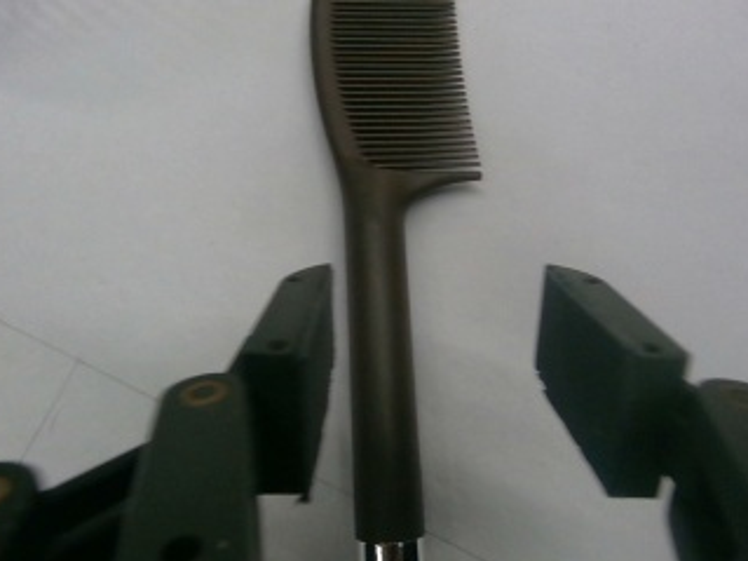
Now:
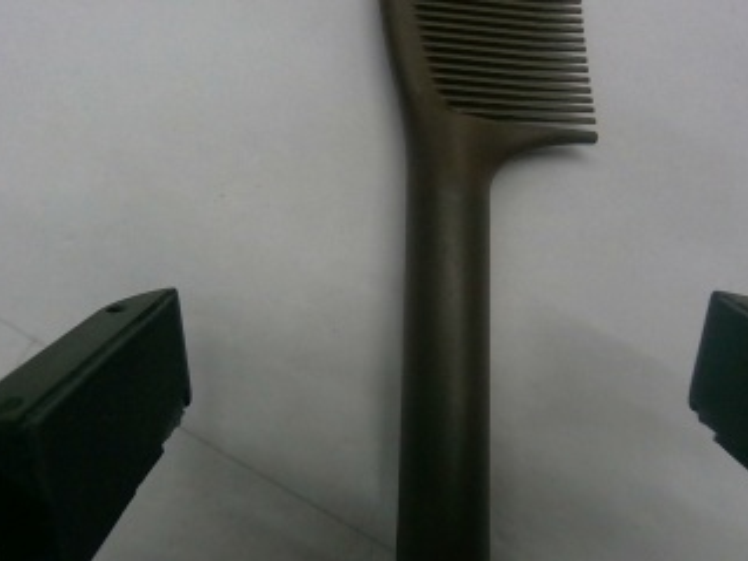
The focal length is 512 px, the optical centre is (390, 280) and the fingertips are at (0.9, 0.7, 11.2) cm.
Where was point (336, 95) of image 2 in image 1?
[290, 162]
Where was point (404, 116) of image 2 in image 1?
[339, 174]
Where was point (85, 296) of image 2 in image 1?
[115, 325]
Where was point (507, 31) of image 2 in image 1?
[409, 106]
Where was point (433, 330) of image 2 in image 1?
[367, 321]
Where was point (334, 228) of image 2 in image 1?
[295, 259]
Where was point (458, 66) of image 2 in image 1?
[374, 135]
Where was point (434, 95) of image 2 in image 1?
[359, 157]
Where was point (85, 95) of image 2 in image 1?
[107, 178]
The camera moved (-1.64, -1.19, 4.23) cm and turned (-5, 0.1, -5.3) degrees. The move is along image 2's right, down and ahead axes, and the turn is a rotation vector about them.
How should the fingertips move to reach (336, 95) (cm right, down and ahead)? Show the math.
Same point in image 1: (290, 162)
Lens distortion: small
Corrected for the turn = (290, 162) rotated by (5, -0.1, 5.3) degrees = (300, 105)
Parallax in x = 300 - 336 = -36 px
Pixels from centre = 300 - 390 = -90 px
Depth = (focal length × move right - pixels from centre × move ahead) / parallax = (512 × (-1.64) - (-90) × 4.23) / (-36) = (-839.68 - (-380.7)) / (-36) = -458.98 / (-36) = 12.7 cm
Right of the camera = (x - centre x) × depth / focal length = (336 - 390) × 12.7 / 512 = -1.3 cm
Down from the camera = (y - centre y) × depth / focal length = (95 - 280) × 12.7 / 512 = -4.6 cm
From the fingertips = (right, down, depth) - fingertips = (-1.3, -4.6, 12.7) - (0.9, 0.7, 11.2) = (-2.2, -5.3, 1.5) cm
If I closed now, would that point be between the fingertips? no
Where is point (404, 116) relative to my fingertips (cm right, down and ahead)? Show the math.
Same point in image 1: (339, 174)
Lens distortion: small
Corrected for the turn = (339, 174) rotated by (5, -0.1, 5.3) degrees = (349, 122)
Parallax in x = 349 - 404 = -55 px
Pixels from centre = 349 - 390 = -41 px
Depth = (focal length × move right - pixels from centre × move ahead) / parallax = (512 × (-1.64) - (-41) × 4.23) / (-55) = (-839.68 - (-173.43)) / (-55) = -666.25 / (-55) = 12.1 cm
Right of the camera = (x - centre x) × depth / focal length = (404 - 390) × 12.1 / 512 = 0.3 cm
Down from the camera = (y - centre y) × depth / focal length = (116 - 280) × 12.1 / 512 = -3.9 cm
From the fingertips = (right, down, depth) - fingertips = (0.3, -3.9, 12.1) - (0.9, 0.7, 11.2) = (-0.6, -4.6, 0.9) cm
If I closed now, would that point be between the fingertips? no
